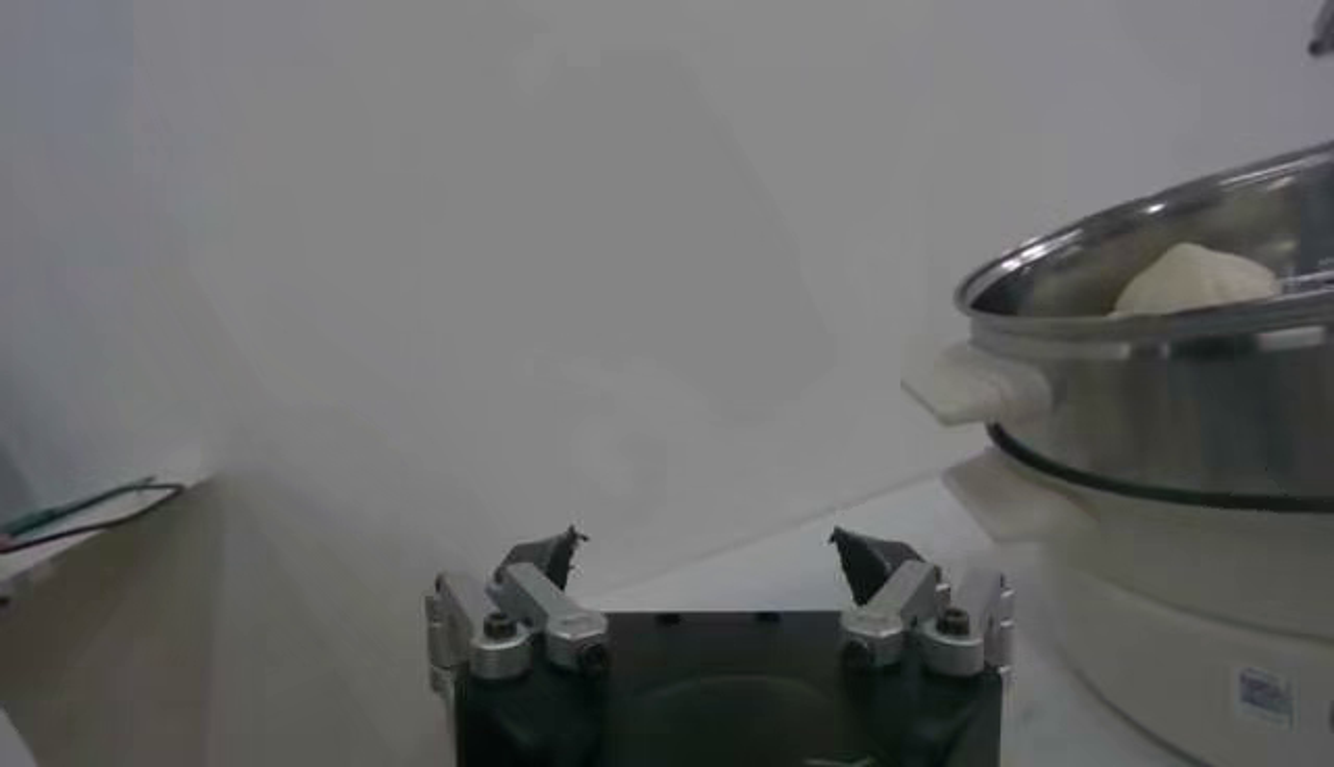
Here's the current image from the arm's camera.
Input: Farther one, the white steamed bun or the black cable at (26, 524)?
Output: the black cable
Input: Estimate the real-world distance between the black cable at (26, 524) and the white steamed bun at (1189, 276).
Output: Just about 89.0 centimetres.
